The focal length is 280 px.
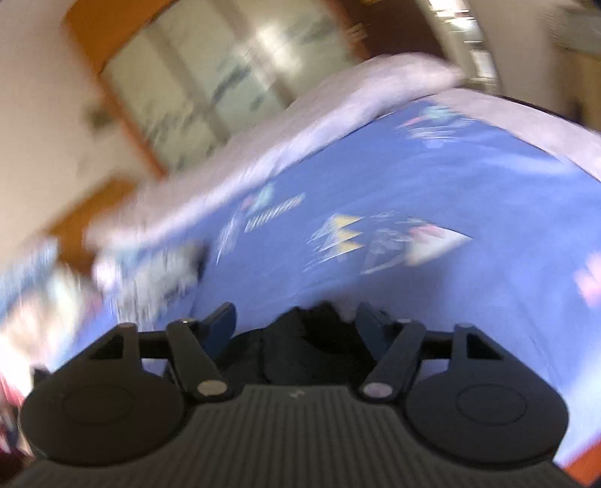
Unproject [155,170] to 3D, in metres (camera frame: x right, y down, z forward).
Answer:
(-1.281, -0.671, 2.201)

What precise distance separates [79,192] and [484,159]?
2.08 metres

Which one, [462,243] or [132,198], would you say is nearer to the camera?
[462,243]

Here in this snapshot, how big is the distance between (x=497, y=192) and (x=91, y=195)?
79.59 inches

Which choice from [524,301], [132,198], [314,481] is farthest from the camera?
[132,198]

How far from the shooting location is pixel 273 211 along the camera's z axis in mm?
717

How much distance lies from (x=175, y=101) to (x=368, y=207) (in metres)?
2.19

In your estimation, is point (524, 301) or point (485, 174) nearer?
point (524, 301)

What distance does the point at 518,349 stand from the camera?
177 millimetres

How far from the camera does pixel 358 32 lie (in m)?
1.69

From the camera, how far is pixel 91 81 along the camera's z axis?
5.487ft

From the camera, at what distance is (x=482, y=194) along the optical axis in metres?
0.34

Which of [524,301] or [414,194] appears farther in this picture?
[414,194]

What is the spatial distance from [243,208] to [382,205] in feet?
1.65

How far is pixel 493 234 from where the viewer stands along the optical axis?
0.28 meters

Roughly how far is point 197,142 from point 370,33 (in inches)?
67.92

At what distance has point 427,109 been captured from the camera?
0.70 m

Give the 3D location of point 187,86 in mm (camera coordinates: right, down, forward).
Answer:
(-915, -1310, 1899)

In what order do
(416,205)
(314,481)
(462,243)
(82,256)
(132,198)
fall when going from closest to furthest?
(314,481)
(462,243)
(416,205)
(82,256)
(132,198)

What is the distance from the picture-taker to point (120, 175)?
177.3 cm

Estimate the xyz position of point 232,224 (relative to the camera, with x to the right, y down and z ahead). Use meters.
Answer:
(-0.197, -0.063, 0.811)

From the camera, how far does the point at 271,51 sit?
1.78 m

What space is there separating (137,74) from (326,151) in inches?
82.95
